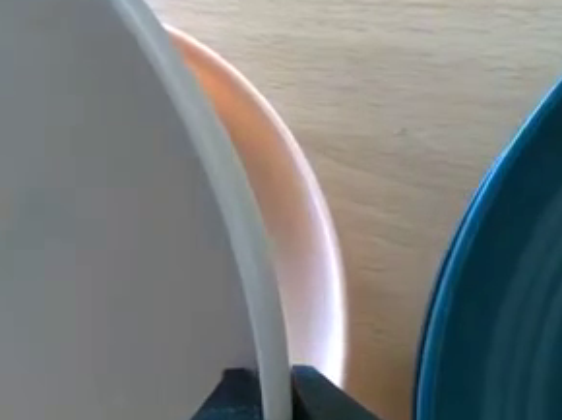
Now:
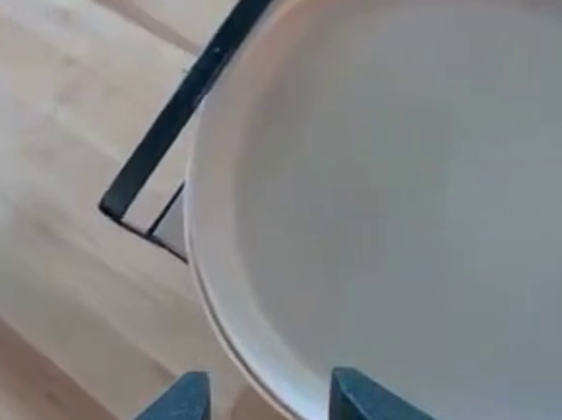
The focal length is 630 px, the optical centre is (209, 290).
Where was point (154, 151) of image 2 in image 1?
out of view
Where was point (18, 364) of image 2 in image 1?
out of view
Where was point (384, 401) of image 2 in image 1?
on the gripper
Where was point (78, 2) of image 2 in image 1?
out of view
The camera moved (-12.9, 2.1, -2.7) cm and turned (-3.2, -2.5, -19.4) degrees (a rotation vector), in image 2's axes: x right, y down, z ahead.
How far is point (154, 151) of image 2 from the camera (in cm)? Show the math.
Same point in image 1: out of view, so can't triangulate
Depth ≈ 21.7 cm
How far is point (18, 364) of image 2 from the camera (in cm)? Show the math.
Same point in image 1: out of view, so can't triangulate
Depth ≈ 42.6 cm
